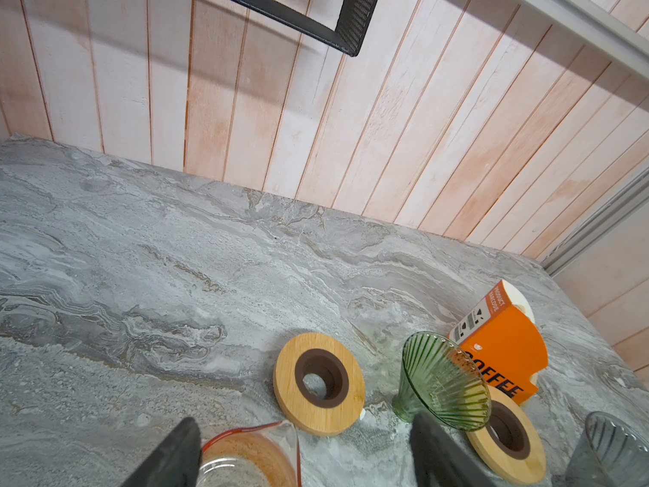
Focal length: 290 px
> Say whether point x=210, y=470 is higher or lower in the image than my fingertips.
Lower.
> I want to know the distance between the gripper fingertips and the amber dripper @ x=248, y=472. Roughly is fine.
199mm.
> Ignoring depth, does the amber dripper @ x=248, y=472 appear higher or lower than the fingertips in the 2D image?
Lower.
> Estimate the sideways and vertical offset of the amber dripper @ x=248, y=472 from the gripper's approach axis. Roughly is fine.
Left 46mm, down 173mm.
